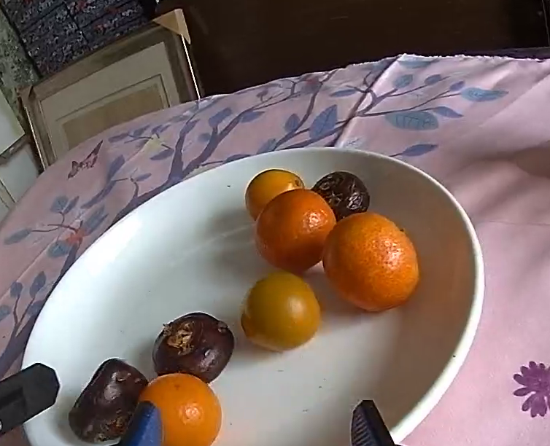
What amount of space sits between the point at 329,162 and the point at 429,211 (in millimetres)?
90

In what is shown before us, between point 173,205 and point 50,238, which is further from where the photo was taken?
point 50,238

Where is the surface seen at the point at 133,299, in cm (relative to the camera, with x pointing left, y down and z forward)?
(9.5, 5.0, 28.7)

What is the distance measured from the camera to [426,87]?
40.4 centimetres

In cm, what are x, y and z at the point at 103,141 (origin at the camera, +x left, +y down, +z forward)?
(23.7, -12.1, 59.6)

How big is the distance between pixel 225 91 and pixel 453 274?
106.4 centimetres

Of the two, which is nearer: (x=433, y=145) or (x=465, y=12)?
(x=433, y=145)

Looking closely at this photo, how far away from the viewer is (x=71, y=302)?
27.3cm

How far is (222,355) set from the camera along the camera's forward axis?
0.206 metres

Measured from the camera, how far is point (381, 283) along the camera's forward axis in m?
0.191

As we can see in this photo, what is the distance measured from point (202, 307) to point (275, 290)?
0.246ft

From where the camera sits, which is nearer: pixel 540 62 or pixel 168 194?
pixel 168 194

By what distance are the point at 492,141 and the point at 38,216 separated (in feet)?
1.583

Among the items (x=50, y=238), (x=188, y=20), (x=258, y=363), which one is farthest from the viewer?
(x=188, y=20)

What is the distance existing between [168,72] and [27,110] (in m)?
0.578

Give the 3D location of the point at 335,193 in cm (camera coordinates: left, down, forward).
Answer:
(-3.6, -1.8, 26.7)

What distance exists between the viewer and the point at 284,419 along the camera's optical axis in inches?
7.14

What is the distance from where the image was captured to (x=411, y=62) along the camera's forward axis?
46.2 cm

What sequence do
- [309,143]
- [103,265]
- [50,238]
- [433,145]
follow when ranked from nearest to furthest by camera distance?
[103,265] → [433,145] → [309,143] → [50,238]

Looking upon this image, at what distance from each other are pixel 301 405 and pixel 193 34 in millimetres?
1122

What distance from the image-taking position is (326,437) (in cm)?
16.5

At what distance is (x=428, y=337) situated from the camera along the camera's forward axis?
0.582 ft

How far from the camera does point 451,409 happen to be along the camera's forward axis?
165mm
